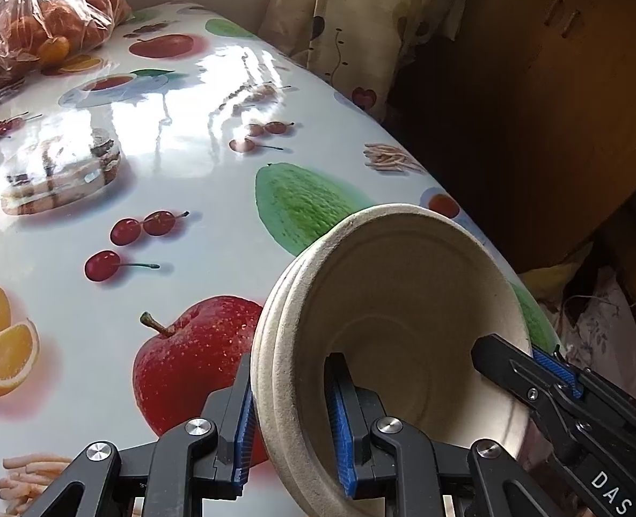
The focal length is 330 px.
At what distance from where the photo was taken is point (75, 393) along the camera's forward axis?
10.9cm

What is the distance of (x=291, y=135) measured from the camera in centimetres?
26.4

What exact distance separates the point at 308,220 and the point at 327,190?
0.117 feet

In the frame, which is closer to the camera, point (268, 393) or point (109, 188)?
point (268, 393)

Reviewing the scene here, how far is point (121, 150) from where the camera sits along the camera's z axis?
0.197 meters

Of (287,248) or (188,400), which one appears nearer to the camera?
(188,400)

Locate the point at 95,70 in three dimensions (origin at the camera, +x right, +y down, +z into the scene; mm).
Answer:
(-232, -210, 252)

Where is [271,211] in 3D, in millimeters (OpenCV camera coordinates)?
(-30, -30, 210)

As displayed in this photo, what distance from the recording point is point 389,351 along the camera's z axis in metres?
0.158

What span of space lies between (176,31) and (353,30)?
0.276 metres

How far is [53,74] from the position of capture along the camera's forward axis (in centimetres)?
23.0

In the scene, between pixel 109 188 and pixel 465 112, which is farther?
pixel 465 112

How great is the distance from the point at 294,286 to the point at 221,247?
96 millimetres

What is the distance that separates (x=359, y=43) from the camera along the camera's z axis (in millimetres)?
460

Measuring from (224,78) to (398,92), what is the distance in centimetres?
80.2

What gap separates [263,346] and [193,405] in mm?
67

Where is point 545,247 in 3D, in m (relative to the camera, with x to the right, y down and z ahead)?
(0.637, -0.042, 0.760)

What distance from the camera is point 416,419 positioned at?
5.87 inches

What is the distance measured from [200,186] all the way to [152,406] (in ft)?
0.456

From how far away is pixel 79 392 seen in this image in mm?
110

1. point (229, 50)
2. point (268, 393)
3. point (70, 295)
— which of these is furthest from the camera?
point (229, 50)

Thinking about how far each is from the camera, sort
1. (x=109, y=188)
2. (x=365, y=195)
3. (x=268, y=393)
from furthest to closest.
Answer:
(x=365, y=195), (x=109, y=188), (x=268, y=393)

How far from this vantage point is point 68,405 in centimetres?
10.4
